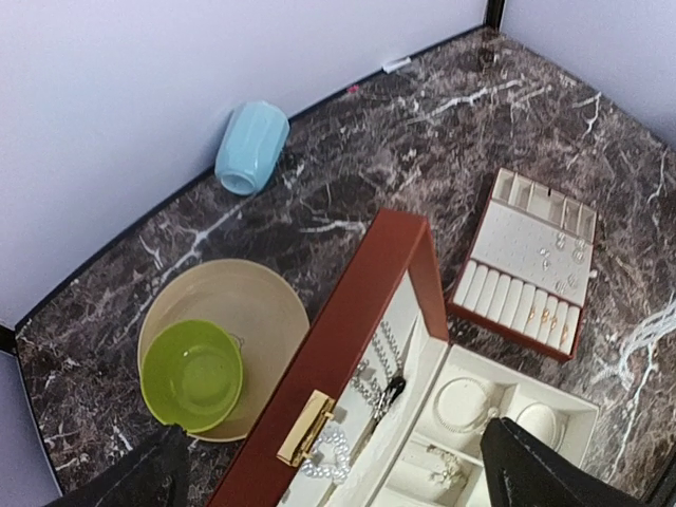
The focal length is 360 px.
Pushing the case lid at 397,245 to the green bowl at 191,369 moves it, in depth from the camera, farther
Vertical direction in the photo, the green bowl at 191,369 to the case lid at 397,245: up.
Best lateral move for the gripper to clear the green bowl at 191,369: right.
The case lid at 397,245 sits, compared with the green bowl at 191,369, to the right in the photo.
